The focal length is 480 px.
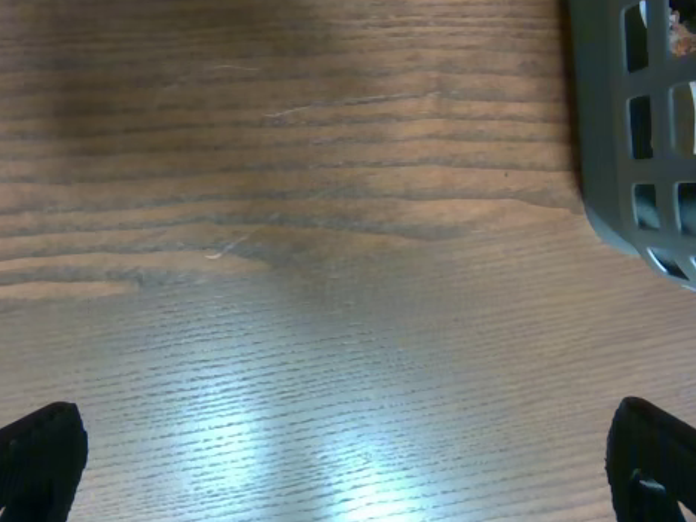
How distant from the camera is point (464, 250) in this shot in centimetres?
25.1

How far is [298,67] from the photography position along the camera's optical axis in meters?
0.220

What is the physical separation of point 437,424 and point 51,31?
0.260 metres

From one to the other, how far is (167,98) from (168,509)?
0.195m

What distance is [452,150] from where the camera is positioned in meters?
0.243

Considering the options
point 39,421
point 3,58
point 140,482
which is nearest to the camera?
point 39,421

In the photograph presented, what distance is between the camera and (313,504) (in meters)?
0.247

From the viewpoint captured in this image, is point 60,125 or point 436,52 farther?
point 436,52

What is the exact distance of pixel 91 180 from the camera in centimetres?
20.4

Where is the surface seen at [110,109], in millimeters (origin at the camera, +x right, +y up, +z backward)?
(-103, 66, -202)

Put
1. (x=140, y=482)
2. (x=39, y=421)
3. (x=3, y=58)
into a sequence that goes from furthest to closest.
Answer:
(x=140, y=482)
(x=3, y=58)
(x=39, y=421)

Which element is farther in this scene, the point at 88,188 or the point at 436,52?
the point at 436,52

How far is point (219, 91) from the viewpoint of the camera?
0.213 m

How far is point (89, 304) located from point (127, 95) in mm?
94

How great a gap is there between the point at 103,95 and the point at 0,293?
9.8cm

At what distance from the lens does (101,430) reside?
0.712 feet

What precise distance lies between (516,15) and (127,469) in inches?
11.45

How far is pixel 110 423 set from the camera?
8.57 inches

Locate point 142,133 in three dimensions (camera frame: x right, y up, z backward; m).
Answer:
(-0.091, 0.056, -0.207)

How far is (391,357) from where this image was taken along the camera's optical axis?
24.8 cm

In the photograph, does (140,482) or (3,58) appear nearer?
(3,58)

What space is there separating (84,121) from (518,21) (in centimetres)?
21.1

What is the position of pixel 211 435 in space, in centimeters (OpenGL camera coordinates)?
(-6.6, -8.5, -23.0)
